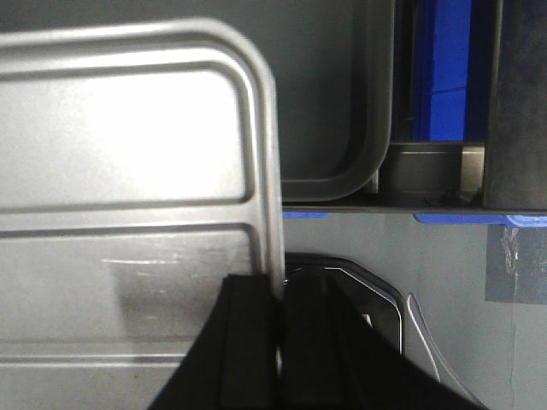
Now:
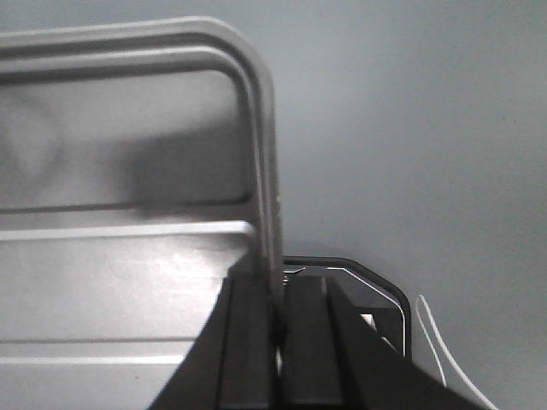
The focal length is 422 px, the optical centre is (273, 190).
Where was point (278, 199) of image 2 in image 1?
moved
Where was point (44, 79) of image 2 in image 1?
[44, 79]
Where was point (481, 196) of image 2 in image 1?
hidden
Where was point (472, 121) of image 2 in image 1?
hidden
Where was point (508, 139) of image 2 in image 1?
hidden
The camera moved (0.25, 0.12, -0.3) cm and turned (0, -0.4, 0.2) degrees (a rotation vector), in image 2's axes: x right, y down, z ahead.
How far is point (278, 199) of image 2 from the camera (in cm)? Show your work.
In image 1: it moved, so can't triangulate
Depth by eye ≈ 12.5 cm
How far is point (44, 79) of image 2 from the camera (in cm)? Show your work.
In image 1: (44, 79)
Lens distortion: small
Without the rotation = (44, 79) rotated by (0, 0.4, -0.2) degrees = (47, 80)
Disparity in x = 47 − 44 = 3 px, too small to triangulate
Depth by eye ≈ 12.5 cm
